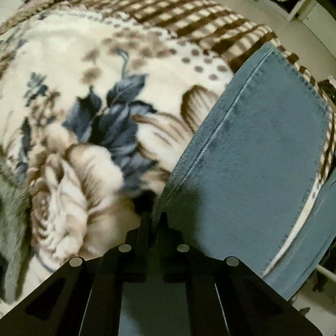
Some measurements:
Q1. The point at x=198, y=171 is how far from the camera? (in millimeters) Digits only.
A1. 134

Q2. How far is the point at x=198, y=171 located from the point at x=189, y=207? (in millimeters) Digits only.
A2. 32

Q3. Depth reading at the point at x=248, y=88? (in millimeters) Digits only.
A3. 136

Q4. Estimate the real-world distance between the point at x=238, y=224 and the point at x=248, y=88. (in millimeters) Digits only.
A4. 137

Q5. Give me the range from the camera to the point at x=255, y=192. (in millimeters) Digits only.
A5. 136

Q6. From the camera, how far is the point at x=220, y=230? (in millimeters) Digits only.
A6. 135

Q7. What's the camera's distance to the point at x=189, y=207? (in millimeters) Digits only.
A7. 133

